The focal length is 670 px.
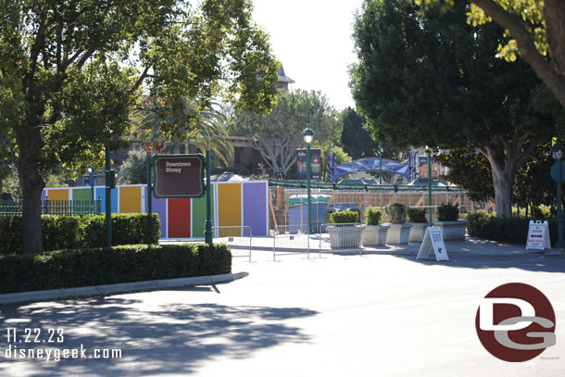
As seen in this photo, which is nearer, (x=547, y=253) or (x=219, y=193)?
(x=547, y=253)

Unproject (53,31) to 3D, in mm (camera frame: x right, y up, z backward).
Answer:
(-5193, 3567, -15086)

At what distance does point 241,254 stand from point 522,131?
12.5 meters

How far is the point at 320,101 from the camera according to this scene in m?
66.2

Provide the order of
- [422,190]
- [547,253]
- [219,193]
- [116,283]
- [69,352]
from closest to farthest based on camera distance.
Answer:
1. [69,352]
2. [116,283]
3. [547,253]
4. [219,193]
5. [422,190]

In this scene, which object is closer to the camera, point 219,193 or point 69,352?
point 69,352

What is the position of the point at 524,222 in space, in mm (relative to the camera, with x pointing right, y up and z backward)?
(9815, -1389, -26984)

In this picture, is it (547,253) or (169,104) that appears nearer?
(169,104)

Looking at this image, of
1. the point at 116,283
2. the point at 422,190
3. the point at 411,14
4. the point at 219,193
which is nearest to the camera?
the point at 116,283

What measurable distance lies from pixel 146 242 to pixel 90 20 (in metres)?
6.57

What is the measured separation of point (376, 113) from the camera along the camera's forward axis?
2862 cm

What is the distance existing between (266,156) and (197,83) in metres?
51.6

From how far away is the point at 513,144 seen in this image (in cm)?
2803

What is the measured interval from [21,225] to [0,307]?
4.05 m

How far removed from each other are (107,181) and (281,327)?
825 cm

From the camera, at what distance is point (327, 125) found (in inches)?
2625

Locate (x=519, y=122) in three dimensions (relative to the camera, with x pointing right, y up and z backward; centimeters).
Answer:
(906, 252, -2550)

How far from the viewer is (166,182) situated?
18.6 meters

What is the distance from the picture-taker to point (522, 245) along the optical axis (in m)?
27.1

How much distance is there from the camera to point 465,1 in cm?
2527

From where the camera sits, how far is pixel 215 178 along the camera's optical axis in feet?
141

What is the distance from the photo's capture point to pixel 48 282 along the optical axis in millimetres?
13961

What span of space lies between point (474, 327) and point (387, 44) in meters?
19.8
